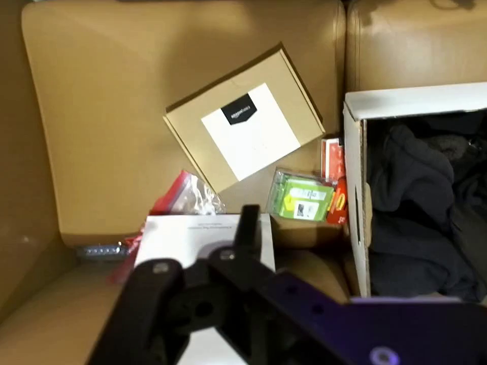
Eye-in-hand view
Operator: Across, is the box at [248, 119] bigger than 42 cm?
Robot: Nope
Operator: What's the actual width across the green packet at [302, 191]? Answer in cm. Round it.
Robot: roughly 12 cm
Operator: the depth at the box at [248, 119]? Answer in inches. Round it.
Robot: Somewhere near 25 in.
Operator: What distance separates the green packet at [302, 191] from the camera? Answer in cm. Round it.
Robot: 70 cm.
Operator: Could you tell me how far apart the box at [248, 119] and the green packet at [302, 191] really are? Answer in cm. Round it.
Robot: Roughly 17 cm.
